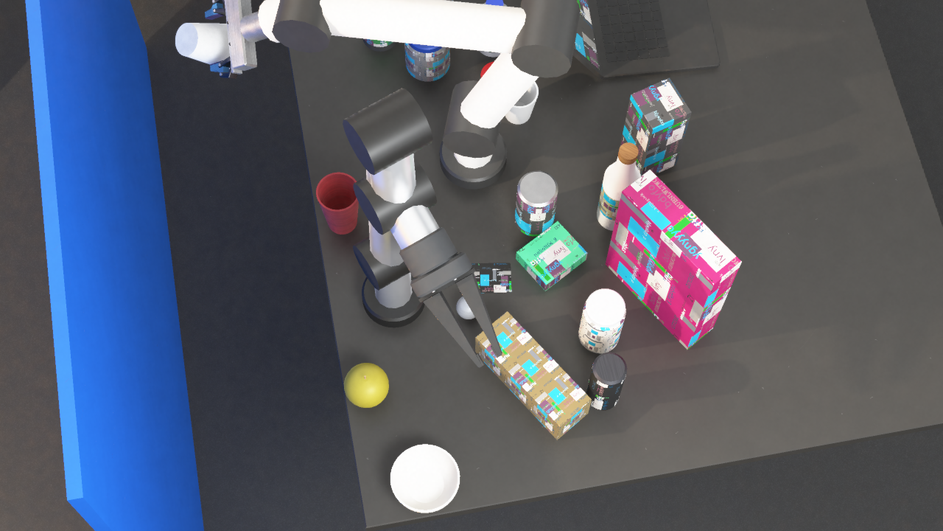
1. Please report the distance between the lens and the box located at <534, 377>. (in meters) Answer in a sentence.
The distance from the camera to the box located at <534, 377> is 2.4 meters.
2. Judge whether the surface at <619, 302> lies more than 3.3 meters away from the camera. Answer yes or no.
no
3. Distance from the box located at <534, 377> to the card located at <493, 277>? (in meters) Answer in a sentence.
Taking depth into account, the card located at <493, 277> and the box located at <534, 377> are 0.2 meters apart.
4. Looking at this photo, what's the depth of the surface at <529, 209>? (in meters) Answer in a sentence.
The surface at <529, 209> sits 2.4 meters from the camera.
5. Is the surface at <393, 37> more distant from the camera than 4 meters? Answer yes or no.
no
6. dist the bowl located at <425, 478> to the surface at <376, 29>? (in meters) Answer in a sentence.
The estimated distance from the surface at <376, 29> to the bowl located at <425, 478> is 0.7 meters.
